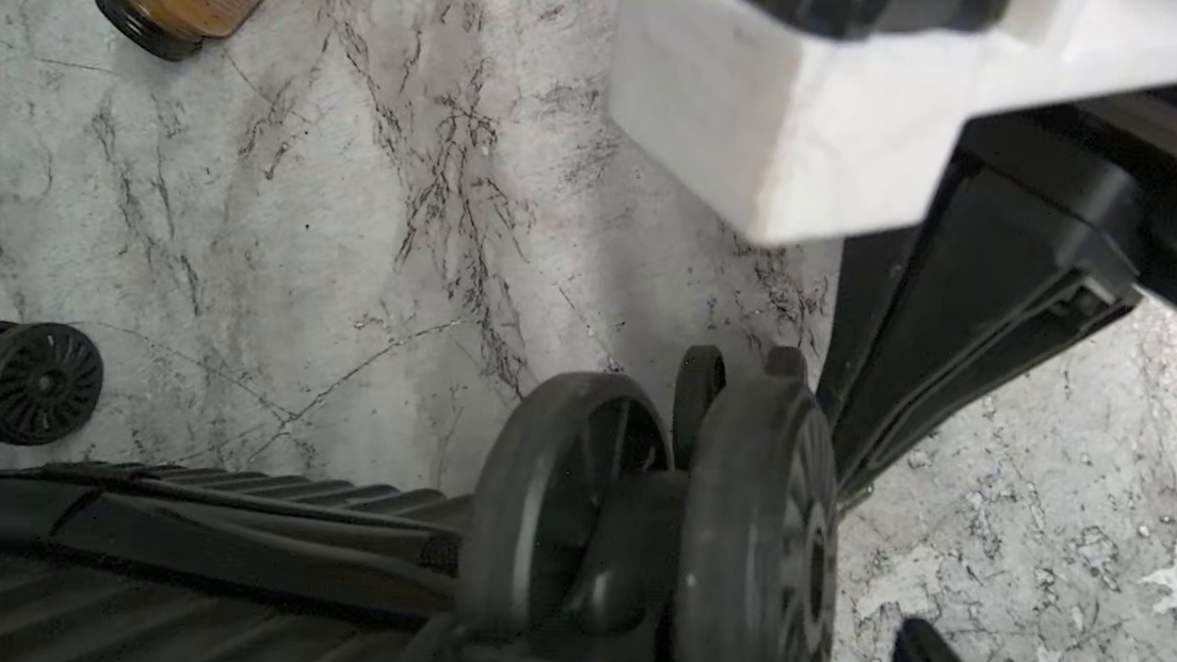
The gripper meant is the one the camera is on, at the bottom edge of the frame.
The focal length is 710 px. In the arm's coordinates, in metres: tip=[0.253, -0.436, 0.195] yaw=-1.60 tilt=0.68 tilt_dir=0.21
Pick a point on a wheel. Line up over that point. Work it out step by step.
Wheel: at (513, 558)
Spot straight below the gripper: (667, 654)
Gap right in the picture: about -0.015 m
Gap up in the picture: about 0.014 m
Picture right, in the arm's axes = (cos(yaw), sin(yaw)) = (cos(-1.60), sin(-1.60)) = (-0.029, -1.000)
Picture up, in the arm's axes = (-sin(yaw), cos(yaw)) = (1.000, -0.029)
Move = gap right * picture right + gap up * picture up = -0.015 * (-0.029, -1.000) + 0.014 * (1.000, -0.029) = (0.014, 0.015) m
New position = tip + move = (0.253, -0.436) + (0.014, 0.015) = (0.267, -0.421) m
Distance to move = sqrt(0.014^2 + 0.015^2) = 0.021 m
Lined up before the move (within 0.02 m)? 0.021 >= 0.02, so no
